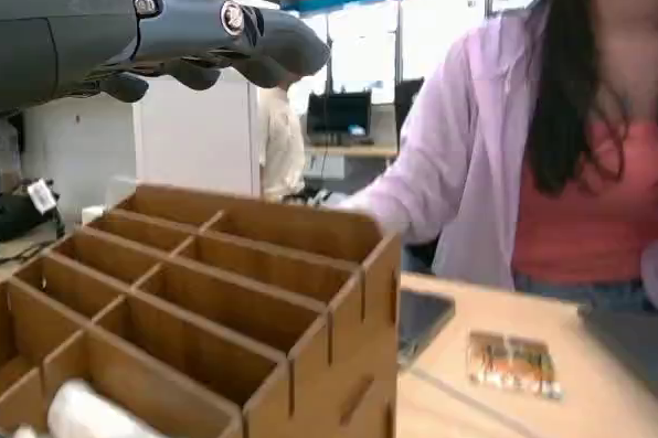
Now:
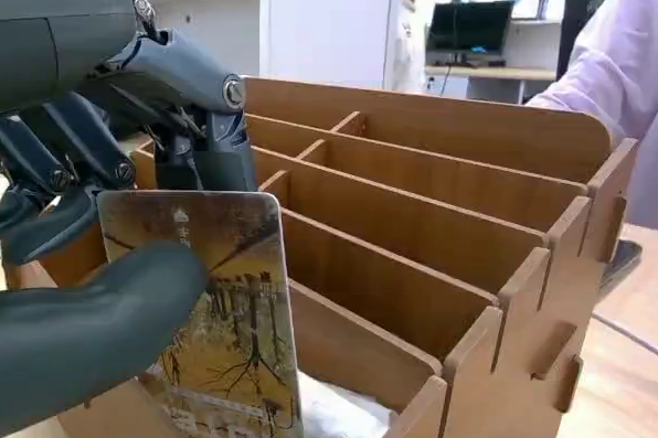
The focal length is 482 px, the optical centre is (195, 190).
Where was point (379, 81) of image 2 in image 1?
[250, 168]
